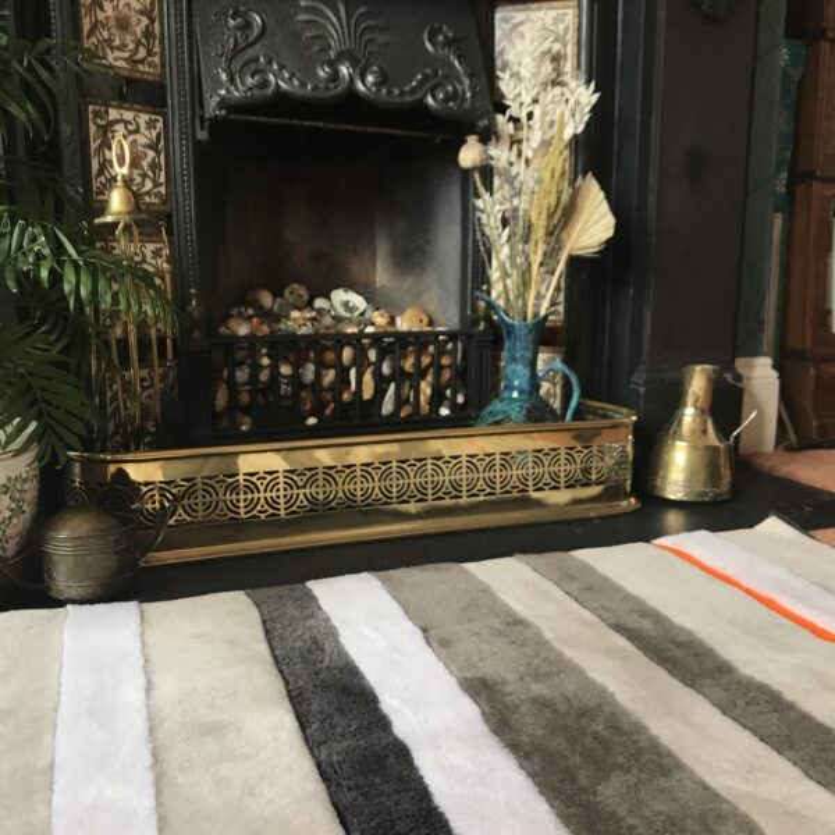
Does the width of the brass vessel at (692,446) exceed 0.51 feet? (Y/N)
N.
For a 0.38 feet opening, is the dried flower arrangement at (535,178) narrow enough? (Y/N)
N.
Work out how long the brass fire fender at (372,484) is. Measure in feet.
Around 2.5 feet.
